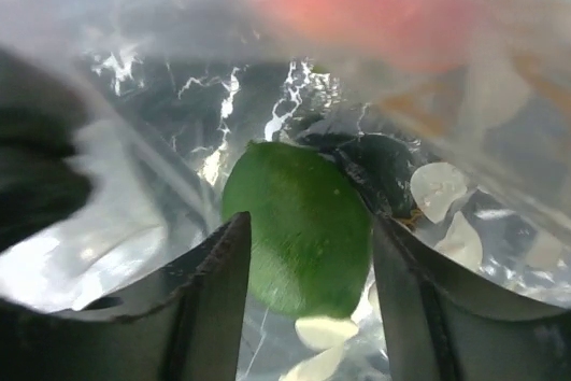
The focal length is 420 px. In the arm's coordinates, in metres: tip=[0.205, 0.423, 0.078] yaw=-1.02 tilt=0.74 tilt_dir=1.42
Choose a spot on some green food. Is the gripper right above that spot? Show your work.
Green food: at (311, 217)
Spot straight below the gripper: (391, 156)
Error right in the image ≈ -0.015 m
Error up in the image ≈ -0.015 m
Image right, in the arm's axes = (cos(yaw), sin(yaw)) = (cos(-1.02), sin(-1.02)) = (0.523, -0.852)
Image up, in the arm's axes = (-sin(yaw), cos(yaw)) = (0.852, 0.523)
Move = error right × image right + error up × image up = -0.015 × (0.523, -0.852) + (-0.015) × (0.852, 0.523) = (-0.021, 0.005) m
Goal = tip + move = (0.205, 0.423) + (-0.021, 0.005) = (0.184, 0.428) m
Distance to move = √((-0.021)² + 0.005²) = 0.022 m
Lined up (within 0.02 m)? 0.022 ≥ 0.02, so no
